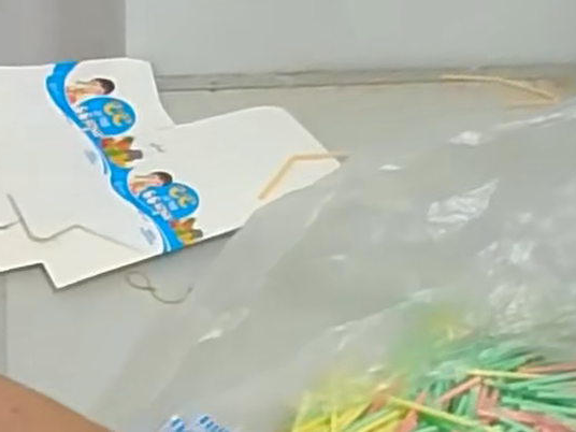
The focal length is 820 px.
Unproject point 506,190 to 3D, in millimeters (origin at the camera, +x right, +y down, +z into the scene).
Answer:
(132, -15, 497)

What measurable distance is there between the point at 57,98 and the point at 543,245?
42.4 cm

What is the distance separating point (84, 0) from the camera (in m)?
0.99

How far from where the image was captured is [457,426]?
456 millimetres

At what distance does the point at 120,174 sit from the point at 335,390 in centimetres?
26.6

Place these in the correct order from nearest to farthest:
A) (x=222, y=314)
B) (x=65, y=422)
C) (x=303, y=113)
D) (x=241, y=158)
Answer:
(x=65, y=422) < (x=222, y=314) < (x=241, y=158) < (x=303, y=113)

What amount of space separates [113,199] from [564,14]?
0.52 metres

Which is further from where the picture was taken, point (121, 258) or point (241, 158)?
point (241, 158)

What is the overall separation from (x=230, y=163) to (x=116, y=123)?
10.9 cm

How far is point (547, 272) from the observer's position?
48.2 cm

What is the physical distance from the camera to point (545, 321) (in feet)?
1.53

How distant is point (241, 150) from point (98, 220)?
0.14 metres

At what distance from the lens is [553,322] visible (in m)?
0.47

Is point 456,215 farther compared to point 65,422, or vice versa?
point 456,215

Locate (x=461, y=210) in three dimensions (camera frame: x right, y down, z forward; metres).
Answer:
(0.100, -0.003, 0.475)

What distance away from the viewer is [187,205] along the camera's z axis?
615mm

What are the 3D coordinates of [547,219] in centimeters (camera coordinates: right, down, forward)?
(15.4, 0.2, 49.1)

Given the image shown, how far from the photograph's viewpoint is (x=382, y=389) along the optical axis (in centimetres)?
46.9

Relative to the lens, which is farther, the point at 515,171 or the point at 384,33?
the point at 384,33

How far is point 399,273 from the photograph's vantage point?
0.49 m

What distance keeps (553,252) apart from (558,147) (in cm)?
6.4

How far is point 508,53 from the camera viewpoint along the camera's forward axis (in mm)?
879

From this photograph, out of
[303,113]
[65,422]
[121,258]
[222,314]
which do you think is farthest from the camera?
[303,113]
